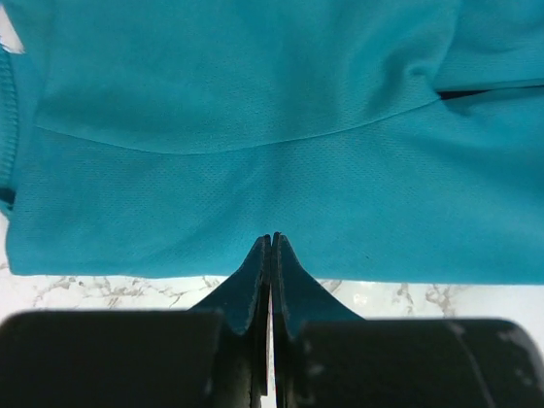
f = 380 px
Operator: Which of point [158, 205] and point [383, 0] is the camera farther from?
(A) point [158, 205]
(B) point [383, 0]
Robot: A
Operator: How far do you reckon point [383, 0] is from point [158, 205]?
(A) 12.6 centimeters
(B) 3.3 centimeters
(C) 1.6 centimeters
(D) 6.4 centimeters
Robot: A
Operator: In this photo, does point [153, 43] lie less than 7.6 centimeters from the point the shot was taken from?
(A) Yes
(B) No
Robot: B
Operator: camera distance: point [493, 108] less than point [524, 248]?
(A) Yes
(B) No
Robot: A
